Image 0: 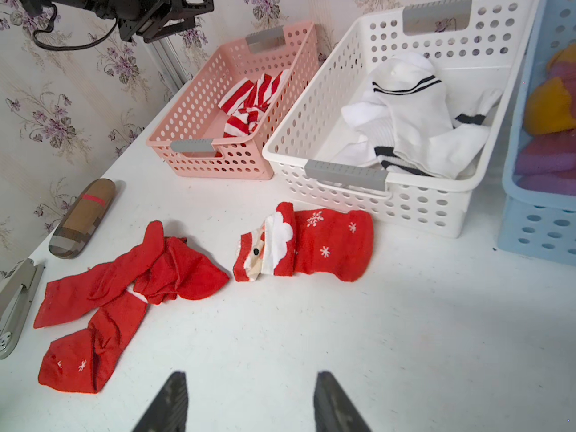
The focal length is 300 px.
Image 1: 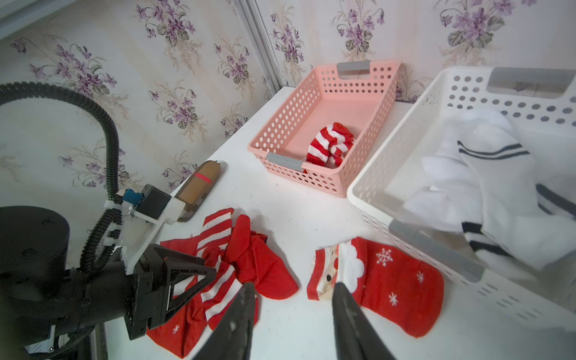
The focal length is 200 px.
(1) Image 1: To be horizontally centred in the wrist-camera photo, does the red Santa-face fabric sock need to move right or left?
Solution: left
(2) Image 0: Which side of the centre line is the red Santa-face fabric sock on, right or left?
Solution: left
